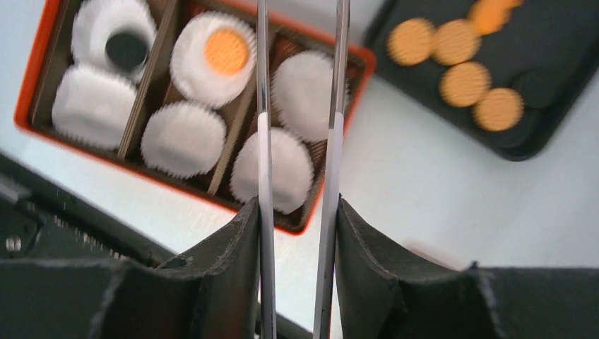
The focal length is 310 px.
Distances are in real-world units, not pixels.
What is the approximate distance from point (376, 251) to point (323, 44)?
266 mm

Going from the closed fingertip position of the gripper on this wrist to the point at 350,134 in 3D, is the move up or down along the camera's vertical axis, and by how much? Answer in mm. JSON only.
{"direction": "up", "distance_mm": 58}

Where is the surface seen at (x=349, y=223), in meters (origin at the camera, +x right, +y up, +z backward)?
(0.017, -0.019, -0.107)

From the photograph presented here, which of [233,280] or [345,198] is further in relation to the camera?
[345,198]

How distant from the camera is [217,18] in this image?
1.080ft

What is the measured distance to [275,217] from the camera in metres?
0.338

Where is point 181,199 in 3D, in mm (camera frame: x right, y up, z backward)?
(-146, -36, -370)

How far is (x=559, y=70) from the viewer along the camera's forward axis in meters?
0.349

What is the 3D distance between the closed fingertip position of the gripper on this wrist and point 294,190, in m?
0.206

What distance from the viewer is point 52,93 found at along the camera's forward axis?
327mm

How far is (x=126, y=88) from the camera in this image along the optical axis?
339 millimetres

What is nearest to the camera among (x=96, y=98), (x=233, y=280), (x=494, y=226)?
(x=233, y=280)

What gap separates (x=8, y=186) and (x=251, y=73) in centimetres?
33.5

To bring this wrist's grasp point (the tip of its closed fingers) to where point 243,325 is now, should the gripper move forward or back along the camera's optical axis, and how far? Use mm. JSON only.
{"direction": "back", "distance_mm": 62}

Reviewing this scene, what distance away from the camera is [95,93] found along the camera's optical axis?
343 mm

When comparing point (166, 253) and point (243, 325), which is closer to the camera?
point (243, 325)

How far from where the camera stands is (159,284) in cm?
4.1

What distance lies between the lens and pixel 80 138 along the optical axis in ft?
1.099

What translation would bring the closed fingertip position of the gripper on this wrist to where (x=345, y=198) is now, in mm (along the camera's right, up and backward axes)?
(54, -18, -219)

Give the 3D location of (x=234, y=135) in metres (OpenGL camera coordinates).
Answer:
(-0.069, 0.036, -0.315)

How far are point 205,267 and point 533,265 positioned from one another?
0.443 m

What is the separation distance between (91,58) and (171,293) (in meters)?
0.393

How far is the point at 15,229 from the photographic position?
0.366 m

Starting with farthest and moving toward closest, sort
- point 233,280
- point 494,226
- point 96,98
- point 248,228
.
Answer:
point 494,226, point 96,98, point 248,228, point 233,280

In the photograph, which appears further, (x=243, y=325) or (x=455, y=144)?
(x=455, y=144)

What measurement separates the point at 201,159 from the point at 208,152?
1.1 cm

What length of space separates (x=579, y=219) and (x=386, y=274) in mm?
444
